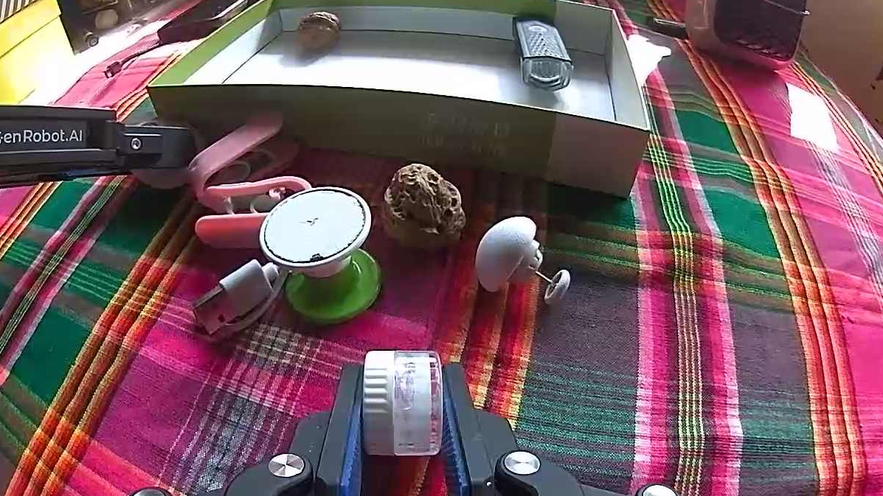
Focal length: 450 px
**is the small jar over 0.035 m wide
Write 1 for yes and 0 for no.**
0

